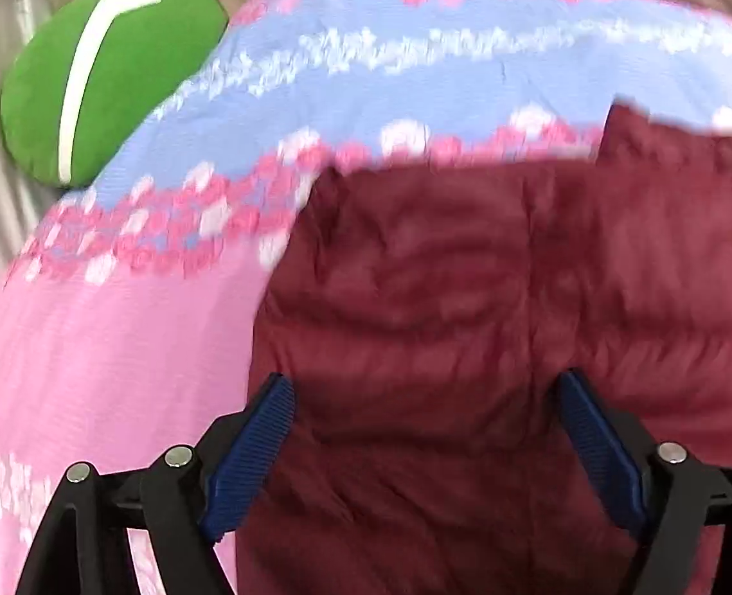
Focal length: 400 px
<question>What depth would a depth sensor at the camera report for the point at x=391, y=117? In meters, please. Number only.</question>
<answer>0.302</answer>
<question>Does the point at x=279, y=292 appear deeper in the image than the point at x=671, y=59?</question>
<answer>No.</answer>
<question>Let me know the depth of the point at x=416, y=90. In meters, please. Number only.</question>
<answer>0.311</answer>
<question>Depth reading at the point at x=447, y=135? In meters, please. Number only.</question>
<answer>0.279</answer>
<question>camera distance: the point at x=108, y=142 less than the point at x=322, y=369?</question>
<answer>No.</answer>
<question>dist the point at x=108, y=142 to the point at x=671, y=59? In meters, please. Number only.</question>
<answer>0.655</answer>
